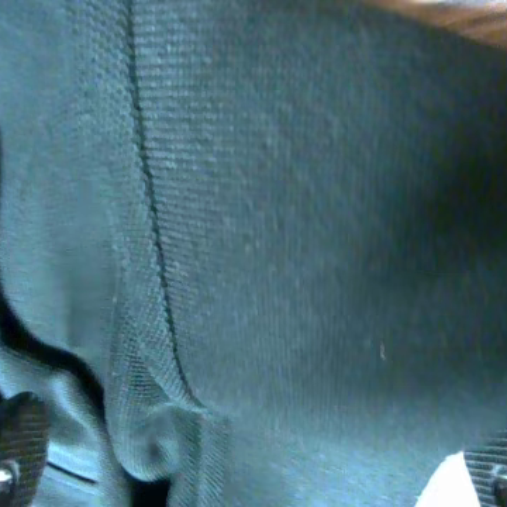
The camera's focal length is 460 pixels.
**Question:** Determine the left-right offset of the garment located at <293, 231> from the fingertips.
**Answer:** About 0.7 cm right, I think.

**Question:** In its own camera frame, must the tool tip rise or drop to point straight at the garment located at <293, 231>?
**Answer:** Move the hand up.

